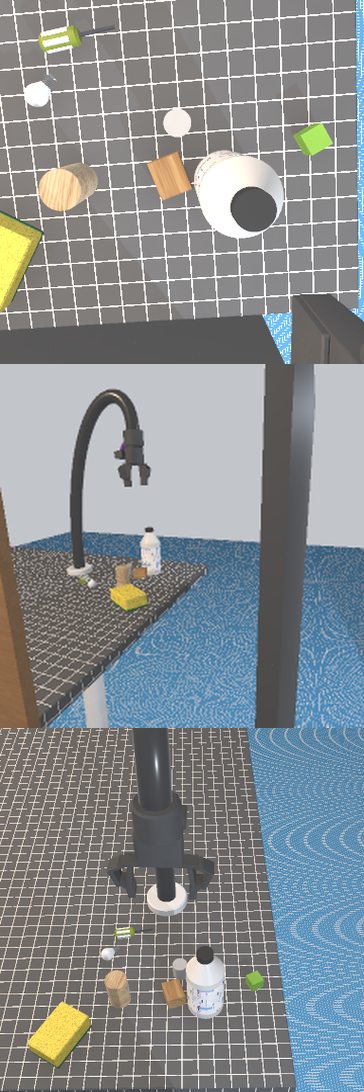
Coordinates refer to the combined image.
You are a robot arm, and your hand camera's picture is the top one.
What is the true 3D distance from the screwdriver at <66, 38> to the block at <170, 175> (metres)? 0.180 metres
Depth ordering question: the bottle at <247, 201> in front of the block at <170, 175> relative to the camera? Yes
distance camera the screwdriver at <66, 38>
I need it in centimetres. 36.2 centimetres
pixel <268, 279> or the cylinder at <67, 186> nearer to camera The cylinder at <67, 186>
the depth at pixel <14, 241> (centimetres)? 37.3 centimetres
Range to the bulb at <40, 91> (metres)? 0.368 metres
